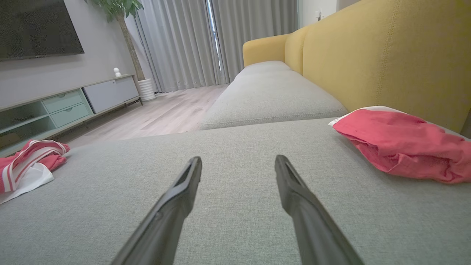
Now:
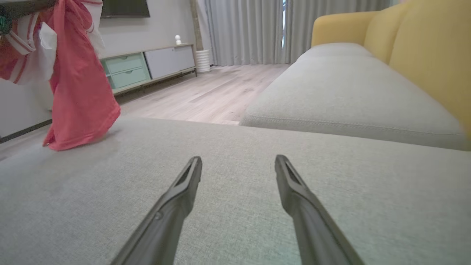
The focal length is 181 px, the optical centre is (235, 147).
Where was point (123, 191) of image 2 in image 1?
[130, 177]
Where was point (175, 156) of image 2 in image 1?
[159, 152]
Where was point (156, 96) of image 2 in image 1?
[103, 130]
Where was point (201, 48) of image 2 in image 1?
[143, 77]
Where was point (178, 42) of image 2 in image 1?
[117, 75]
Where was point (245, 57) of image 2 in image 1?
[188, 81]
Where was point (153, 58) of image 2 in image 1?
[93, 93]
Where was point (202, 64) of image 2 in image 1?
[146, 92]
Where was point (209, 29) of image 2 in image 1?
[147, 59]
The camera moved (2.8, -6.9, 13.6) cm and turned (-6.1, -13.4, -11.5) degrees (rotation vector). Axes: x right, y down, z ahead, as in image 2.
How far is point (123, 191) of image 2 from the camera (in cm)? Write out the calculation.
In image 1: (130, 177)
Lens distortion: small
Corrected for the turn = (130, 177) rotated by (6.1, 13.4, 11.5) degrees = (179, 140)
Parallax in x = 179 - 123 = 56 px
Pixels from centre = 179 - 235 = -56 px
Depth = (focal length * move right - pixels from centre * move ahead) / parallax = (181 * 2.8 - (-56) * 13.6) / 56 = (506.8 - (-761.6)) / 56 = 1268.4 / 56 = 22.7 cm
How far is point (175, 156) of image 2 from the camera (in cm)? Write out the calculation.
In image 1: (159, 152)
Lens distortion: small
Corrected for the turn = (159, 152) rotated by (6.1, 13.4, 11.5) degrees = (207, 123)
Parallax in y = 123 - 156 = -33 px
Pixels from centre = 123 - 147 = -24 px
Depth = (focal length * move down - pixels from centre * move ahead) / parallax = (181 * (-6.9) - (-24) * 13.6) / (-33) = (-1248.9 - (-326.4)) / (-33) = -922.5 / (-33) = 28.0 cm
